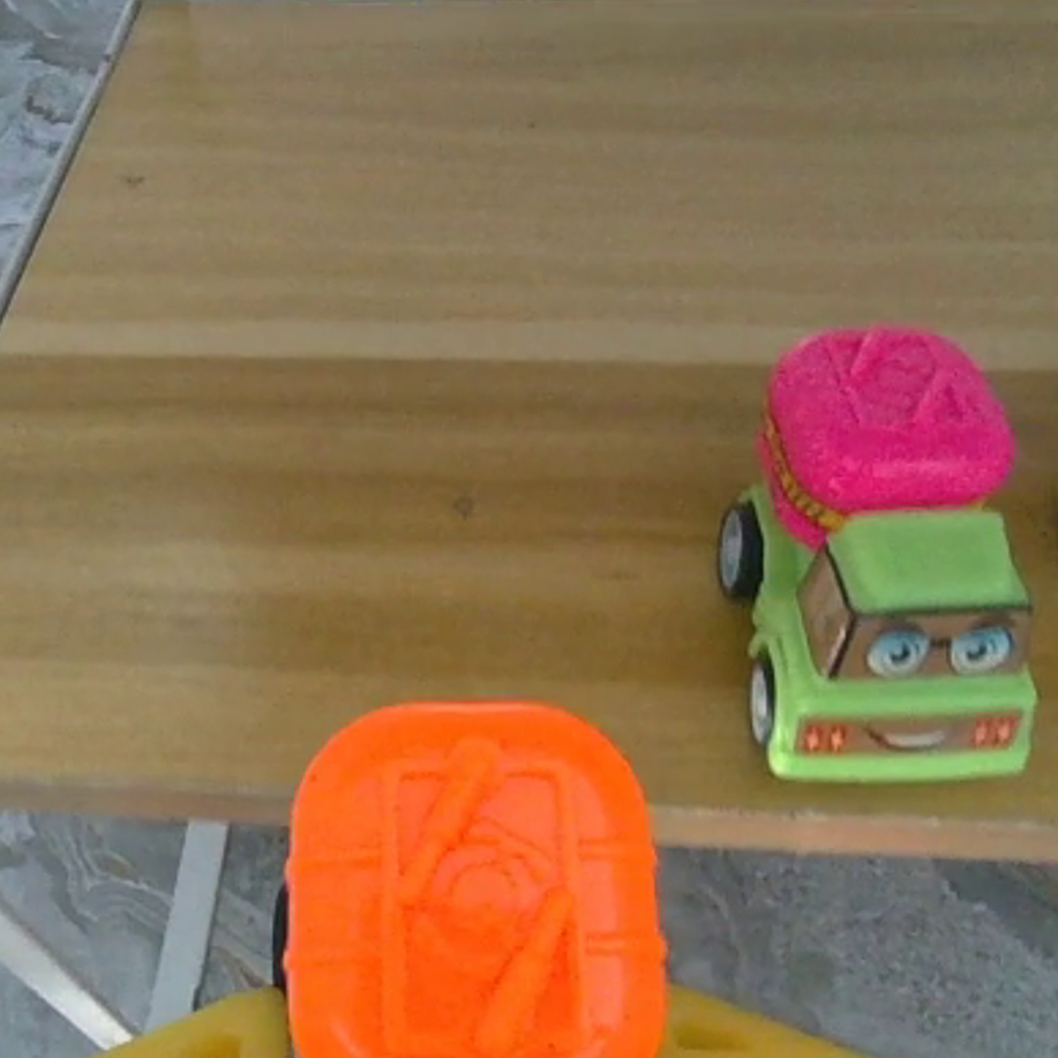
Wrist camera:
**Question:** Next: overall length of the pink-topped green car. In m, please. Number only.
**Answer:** 0.054

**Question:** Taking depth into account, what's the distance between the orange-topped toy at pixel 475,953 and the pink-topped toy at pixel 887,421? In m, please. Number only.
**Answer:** 0.086

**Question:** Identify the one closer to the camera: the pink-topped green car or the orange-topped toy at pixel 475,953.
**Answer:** orange-topped toy

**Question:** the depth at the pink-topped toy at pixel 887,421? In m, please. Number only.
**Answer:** 0.121

